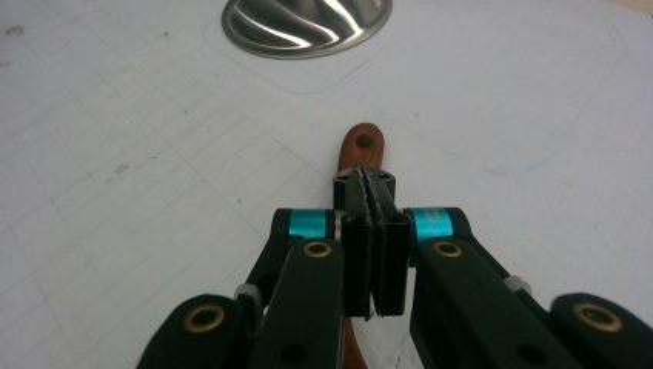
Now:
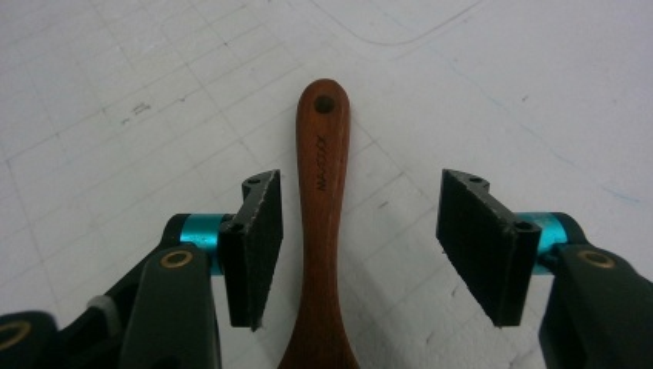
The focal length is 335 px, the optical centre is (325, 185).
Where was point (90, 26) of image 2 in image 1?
[74, 114]
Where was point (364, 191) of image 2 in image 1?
[303, 200]
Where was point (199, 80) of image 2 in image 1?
[167, 141]
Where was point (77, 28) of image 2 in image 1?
[64, 117]
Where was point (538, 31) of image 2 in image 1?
[421, 68]
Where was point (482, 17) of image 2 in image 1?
[380, 64]
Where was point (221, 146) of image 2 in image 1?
[188, 187]
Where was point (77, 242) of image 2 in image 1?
[75, 278]
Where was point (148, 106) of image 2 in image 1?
[127, 166]
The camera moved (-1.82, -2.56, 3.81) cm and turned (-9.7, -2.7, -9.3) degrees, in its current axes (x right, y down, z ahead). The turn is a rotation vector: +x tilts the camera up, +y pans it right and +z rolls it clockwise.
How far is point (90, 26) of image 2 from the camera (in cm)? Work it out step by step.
Match in image 1: (74, 114)
Lens distortion: small
Corrected for the turn = (74, 114) rotated by (9.7, 2.7, 9.3) degrees = (103, 15)
Disparity in x = 103 - 90 = 13 px
Pixels from centre = 103 - 325 = -222 px
Depth = (focal length * move right - pixels from centre * move ahead) / disparity = (335 * (-1.82) - (-222) * 3.81) / 13 = (-609.7 - (-845.82)) / 13 = 236.12 / 13 = 18.2 cm
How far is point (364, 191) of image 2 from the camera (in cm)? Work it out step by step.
Match in image 1: (303, 200)
Lens distortion: small
Corrected for the turn = (303, 200) rotated by (9.7, 2.7, 9.3) degrees = (321, 141)
Disparity in y = 141 - 191 = -50 px
Pixels from centre = 141 - 185 = -44 px
Depth = (focal length * move down - pixels from centre * move ahead) / disparity = (335 * (-2.56) - (-44) * 3.81) / (-50) = (-857.6 - (-167.64)) / (-50) = -689.96 / (-50) = 13.8 cm
